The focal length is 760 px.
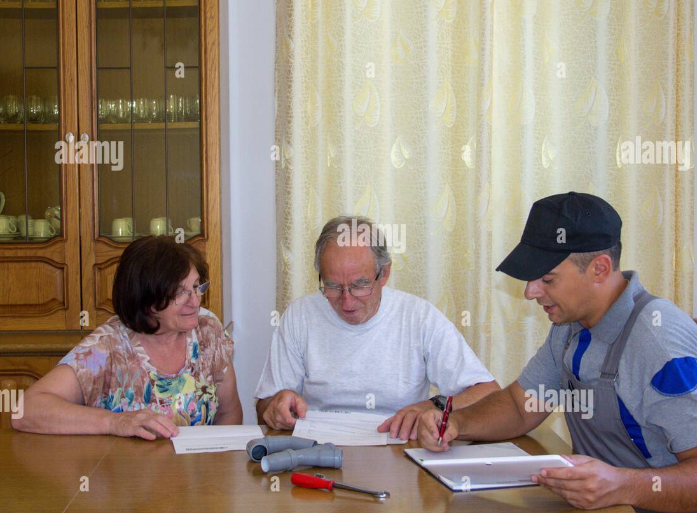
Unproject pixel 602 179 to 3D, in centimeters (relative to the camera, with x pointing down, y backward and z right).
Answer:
(-31, -302, 101)

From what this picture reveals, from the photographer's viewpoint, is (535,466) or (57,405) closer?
(535,466)

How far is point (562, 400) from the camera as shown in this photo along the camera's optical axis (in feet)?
5.97

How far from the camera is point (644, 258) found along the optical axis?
119 inches

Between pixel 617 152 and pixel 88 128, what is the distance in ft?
6.79

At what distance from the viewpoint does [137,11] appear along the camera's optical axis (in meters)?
2.99

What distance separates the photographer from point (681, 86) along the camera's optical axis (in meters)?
2.98

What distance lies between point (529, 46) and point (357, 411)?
1.66m

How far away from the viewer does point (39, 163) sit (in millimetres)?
2985

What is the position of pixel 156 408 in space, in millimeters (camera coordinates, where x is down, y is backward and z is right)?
(393, -1978, -495)

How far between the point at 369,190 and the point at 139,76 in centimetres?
100

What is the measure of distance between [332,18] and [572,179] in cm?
116

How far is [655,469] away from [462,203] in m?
1.83

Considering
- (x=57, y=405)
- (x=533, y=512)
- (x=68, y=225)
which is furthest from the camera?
(x=68, y=225)

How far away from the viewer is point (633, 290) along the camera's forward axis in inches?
63.2

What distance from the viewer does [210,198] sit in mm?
2956

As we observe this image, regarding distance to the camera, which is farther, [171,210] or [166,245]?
[171,210]

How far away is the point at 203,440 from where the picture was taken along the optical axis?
1720 mm

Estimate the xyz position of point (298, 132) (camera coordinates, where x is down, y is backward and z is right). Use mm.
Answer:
(-499, -3092, -201)

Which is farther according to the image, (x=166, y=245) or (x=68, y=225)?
(x=68, y=225)

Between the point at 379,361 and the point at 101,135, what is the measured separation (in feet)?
4.98

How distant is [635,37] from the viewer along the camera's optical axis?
298cm

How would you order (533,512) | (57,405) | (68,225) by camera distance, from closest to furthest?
(533,512), (57,405), (68,225)
